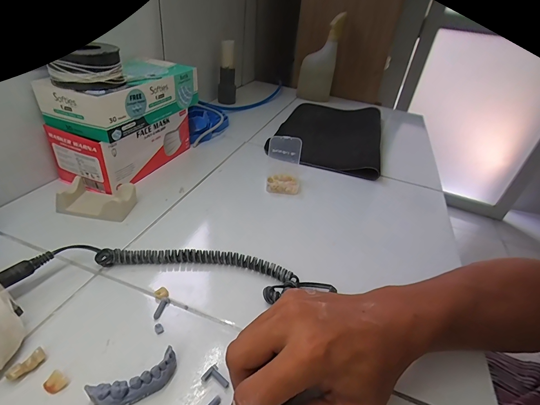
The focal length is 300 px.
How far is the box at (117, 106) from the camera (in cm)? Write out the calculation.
Edges: (42, 116), (198, 84)
True size ~ 24.3 cm
Size in pixels = sqrt((198 - 42)**2 + (116 - 84)**2) = 159 px
Distance = focal length * true size / size in pixels = 300 * 24.3 / 159 = 45.8 cm
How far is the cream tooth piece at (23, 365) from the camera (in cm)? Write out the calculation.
Edges: (7, 379), (45, 352)
True size ~ 3.7 cm
Size in pixels = sqrt((45 - 7)**2 + (379 - 352)**2) = 47 px
Distance = focal length * true size / size in pixels = 300 * 3.7 / 47 = 23.6 cm
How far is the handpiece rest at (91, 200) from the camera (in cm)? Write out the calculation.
Edges: (56, 194), (136, 204)
True size ~ 11.1 cm
Size in pixels = sqrt((136 - 56)**2 + (204 - 194)**2) = 81 px
Distance = focal length * true size / size in pixels = 300 * 11.1 / 81 = 41.1 cm
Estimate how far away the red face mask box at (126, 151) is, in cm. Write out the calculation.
Edges: (54, 159), (190, 145)
True size ~ 22.8 cm
Size in pixels = sqrt((190 - 54)**2 + (159 - 145)**2) = 137 px
Distance = focal length * true size / size in pixels = 300 * 22.8 / 137 = 49.9 cm
